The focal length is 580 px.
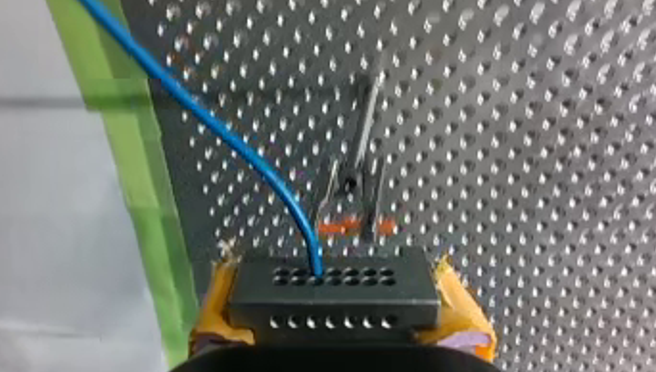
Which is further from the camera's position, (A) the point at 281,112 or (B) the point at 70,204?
(B) the point at 70,204

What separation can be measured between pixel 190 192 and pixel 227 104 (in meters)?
0.082

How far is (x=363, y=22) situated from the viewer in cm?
35.4

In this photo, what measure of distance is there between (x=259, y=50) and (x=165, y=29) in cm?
6.3

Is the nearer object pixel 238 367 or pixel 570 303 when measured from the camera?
pixel 238 367

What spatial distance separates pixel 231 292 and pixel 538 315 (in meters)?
0.387

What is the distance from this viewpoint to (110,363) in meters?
0.563

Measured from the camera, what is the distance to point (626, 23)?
33.3 centimetres

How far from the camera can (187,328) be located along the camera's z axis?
51.5 centimetres

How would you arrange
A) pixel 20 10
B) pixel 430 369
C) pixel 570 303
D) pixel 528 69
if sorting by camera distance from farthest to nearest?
pixel 570 303, pixel 20 10, pixel 528 69, pixel 430 369

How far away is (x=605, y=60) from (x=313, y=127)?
183 mm

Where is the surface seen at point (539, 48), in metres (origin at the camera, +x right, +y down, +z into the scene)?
(0.126, -0.081, 0.347)

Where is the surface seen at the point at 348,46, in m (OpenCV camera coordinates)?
(0.013, -0.087, 0.365)

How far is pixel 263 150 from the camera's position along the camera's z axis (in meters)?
0.409

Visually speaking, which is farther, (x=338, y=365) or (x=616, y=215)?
(x=616, y=215)

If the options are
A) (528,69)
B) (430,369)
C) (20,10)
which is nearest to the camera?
(430,369)

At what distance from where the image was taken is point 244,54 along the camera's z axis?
37.5cm

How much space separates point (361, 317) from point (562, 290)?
369mm

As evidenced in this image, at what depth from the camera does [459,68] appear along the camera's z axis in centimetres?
35.9

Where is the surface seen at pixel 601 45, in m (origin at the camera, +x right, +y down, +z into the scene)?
(0.159, -0.082, 0.341)

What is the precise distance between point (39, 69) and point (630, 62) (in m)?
0.382

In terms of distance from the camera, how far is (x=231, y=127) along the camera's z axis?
404 mm

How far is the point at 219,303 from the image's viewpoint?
0.120 m
